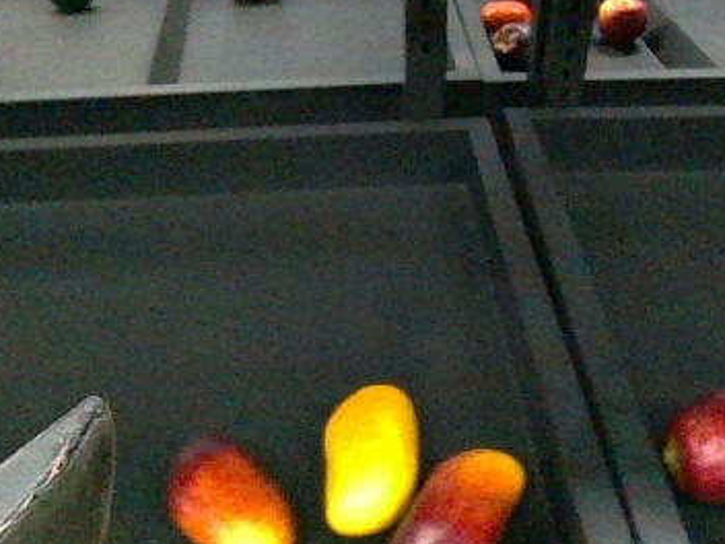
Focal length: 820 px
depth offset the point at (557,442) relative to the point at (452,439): -9 centimeters
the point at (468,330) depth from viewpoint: 72 centimeters
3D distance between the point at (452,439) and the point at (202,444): 18 centimeters
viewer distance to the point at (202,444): 57 centimeters
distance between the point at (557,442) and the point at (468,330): 20 centimeters
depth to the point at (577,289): 64 centimeters
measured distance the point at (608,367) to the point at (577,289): 9 centimeters
